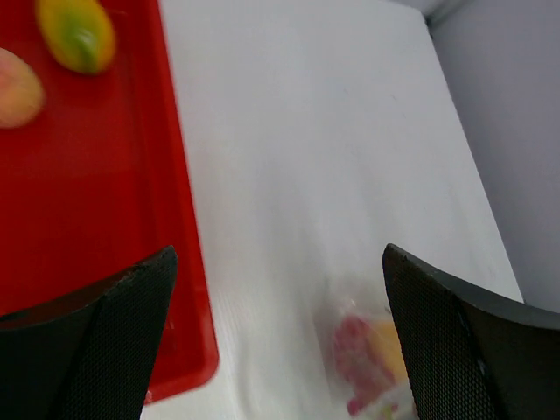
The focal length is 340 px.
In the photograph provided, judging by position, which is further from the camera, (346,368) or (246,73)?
(246,73)

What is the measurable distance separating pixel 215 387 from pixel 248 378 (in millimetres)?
37

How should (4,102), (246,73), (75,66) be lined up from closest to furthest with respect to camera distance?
(4,102) < (75,66) < (246,73)

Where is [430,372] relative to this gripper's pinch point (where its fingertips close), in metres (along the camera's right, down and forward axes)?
(0.047, 0.031, -0.045)

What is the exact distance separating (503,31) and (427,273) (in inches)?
30.73

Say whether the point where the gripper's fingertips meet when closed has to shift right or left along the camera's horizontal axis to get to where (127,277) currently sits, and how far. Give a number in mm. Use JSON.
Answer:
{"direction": "left", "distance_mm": 47}

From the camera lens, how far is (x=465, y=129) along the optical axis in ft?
2.497

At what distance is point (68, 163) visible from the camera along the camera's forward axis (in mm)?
337

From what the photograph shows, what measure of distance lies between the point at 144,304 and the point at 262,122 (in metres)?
0.380

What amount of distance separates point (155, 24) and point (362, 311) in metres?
0.415

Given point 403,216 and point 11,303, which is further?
point 403,216

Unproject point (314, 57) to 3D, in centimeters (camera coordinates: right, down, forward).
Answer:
(5.0, -24.9, 54.5)

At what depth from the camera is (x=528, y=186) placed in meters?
0.666

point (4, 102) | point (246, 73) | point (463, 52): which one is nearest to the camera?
point (4, 102)

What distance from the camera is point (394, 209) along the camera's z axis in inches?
21.08

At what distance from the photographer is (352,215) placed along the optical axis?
1.613ft

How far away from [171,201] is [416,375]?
26.9 centimetres

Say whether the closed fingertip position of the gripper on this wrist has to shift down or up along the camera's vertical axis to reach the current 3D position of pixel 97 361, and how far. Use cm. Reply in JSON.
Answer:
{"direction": "down", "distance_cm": 2.1}

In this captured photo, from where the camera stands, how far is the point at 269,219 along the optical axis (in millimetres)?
428

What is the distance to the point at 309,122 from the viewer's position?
19.75 inches

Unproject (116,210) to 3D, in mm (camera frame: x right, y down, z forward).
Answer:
(-169, -2, 347)

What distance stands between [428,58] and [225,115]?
49.5 centimetres

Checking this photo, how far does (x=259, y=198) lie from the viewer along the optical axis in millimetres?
430

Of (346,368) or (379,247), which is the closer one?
(346,368)

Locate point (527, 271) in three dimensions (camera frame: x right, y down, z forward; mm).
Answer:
(496, 120, 687)

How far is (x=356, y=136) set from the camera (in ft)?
1.774

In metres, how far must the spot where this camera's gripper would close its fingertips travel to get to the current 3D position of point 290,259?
0.281
